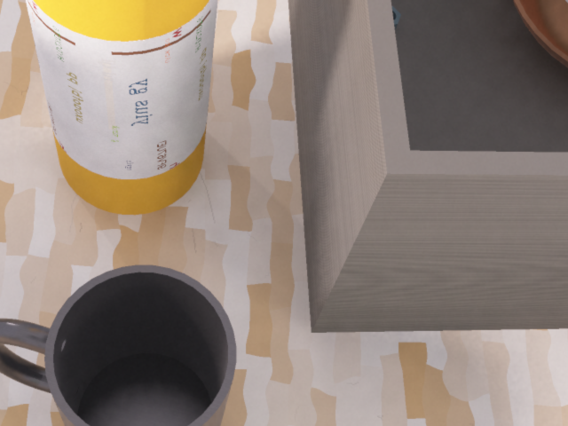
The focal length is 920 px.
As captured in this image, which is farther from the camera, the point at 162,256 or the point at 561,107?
the point at 561,107

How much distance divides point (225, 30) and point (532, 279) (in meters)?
0.23

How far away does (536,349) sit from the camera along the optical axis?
0.47 meters

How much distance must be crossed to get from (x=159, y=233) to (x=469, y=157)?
20.5cm

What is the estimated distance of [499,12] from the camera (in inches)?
21.88

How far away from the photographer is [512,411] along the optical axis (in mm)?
453

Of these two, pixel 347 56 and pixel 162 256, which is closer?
pixel 347 56

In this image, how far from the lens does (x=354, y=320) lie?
1.459ft

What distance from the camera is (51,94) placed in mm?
398

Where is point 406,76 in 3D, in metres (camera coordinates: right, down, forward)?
(0.070, -0.078, 0.527)

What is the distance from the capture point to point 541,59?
0.55m

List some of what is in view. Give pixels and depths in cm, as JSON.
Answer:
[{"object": "mug", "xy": [125, 351], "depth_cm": 43.1}]

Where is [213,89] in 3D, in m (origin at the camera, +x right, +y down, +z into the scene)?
(-0.039, -0.069, 0.512)

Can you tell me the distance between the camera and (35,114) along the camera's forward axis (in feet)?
1.61

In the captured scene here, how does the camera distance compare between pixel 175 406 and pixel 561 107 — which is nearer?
pixel 175 406

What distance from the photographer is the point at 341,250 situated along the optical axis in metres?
0.38

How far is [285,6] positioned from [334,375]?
22.2 centimetres

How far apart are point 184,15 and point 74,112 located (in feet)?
0.26
